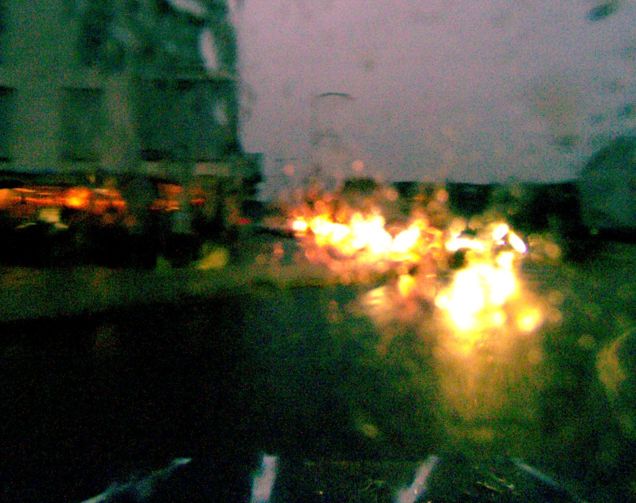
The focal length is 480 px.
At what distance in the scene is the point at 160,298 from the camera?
8.88 metres

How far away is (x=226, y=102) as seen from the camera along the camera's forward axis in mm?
15468

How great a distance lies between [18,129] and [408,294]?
43.6 feet

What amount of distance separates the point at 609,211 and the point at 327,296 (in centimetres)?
5057

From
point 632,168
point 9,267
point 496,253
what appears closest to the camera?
point 9,267

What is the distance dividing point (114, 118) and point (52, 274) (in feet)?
19.5

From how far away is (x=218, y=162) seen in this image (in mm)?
15534

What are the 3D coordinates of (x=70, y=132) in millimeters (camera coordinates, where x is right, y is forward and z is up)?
(-8256, 15015, 3920)

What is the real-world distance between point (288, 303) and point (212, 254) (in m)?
4.75

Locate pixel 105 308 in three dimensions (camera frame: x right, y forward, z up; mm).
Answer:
(-3638, 7929, -955)

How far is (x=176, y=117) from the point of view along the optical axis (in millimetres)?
15233

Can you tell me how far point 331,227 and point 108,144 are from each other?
42.0 metres

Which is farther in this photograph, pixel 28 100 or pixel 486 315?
pixel 28 100

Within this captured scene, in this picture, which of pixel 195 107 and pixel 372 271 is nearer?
pixel 372 271

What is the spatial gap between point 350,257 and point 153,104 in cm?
941

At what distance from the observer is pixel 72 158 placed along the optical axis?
592 inches

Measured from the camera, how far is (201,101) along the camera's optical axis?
602 inches

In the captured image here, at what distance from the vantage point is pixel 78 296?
872cm

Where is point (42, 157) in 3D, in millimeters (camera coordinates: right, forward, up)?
(-9144, 14854, 3073)

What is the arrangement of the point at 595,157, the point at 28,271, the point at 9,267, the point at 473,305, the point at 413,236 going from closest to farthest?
the point at 473,305, the point at 28,271, the point at 9,267, the point at 413,236, the point at 595,157

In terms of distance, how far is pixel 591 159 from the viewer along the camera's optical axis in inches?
2049

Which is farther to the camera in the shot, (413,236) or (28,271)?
(413,236)

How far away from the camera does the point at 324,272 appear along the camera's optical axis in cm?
1324
